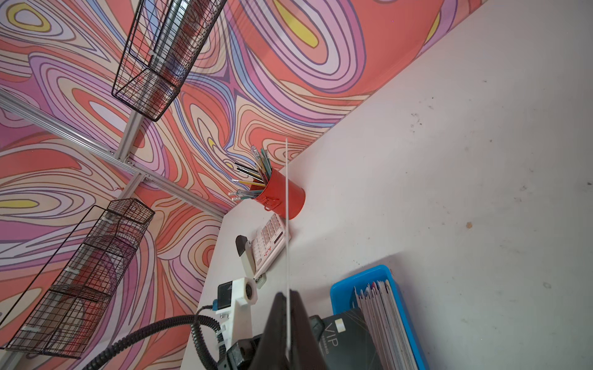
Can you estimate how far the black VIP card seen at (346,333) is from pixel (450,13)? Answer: around 0.609m
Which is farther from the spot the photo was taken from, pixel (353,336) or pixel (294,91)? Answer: pixel (294,91)
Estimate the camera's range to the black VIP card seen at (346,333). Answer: around 0.241m
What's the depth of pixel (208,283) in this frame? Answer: around 0.741m
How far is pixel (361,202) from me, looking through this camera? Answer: around 0.397m
